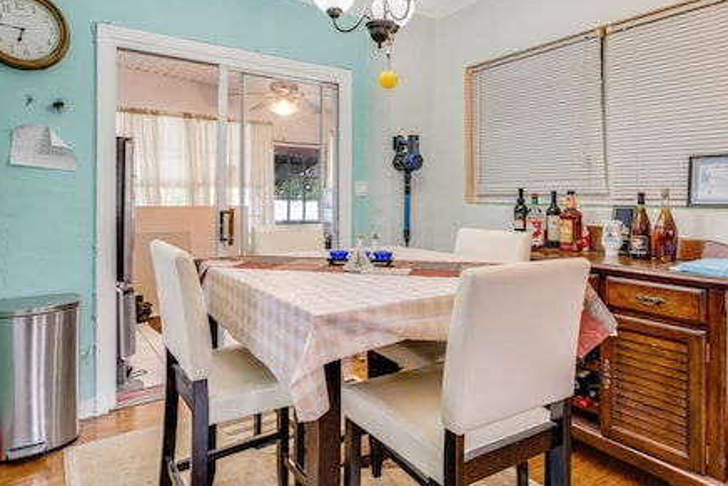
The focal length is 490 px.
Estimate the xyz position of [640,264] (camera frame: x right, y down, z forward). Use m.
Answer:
(1.19, 0.09, 2.18)

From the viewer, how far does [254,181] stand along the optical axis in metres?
3.34

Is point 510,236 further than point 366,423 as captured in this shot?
Yes

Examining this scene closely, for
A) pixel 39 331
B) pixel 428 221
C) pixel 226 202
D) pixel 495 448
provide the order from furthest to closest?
pixel 428 221 > pixel 226 202 > pixel 39 331 > pixel 495 448

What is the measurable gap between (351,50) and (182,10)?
4.11 ft

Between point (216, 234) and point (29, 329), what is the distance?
4.06ft

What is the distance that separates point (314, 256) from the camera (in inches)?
91.7

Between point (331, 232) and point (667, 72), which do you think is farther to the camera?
point (331, 232)

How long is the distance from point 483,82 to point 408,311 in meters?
2.57

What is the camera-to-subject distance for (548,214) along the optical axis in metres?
2.91

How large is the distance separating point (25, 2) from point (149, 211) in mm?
1757

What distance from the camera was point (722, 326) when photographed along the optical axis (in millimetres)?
1866

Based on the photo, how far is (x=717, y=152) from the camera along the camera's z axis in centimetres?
231

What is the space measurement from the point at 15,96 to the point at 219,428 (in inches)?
79.0

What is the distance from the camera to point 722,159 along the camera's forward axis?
2.28 meters

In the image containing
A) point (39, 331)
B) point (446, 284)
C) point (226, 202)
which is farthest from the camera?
point (226, 202)

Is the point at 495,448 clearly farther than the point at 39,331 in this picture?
No

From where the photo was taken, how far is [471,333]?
1.18 m

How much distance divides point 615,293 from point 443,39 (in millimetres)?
2445

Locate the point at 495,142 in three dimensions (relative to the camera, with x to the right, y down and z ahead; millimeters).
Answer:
(916, -714, 3420)

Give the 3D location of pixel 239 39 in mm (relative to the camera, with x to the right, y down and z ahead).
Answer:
(-819, -1340, 3056)

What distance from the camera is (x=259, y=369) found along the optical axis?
1707 millimetres

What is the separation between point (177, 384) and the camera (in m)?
1.67
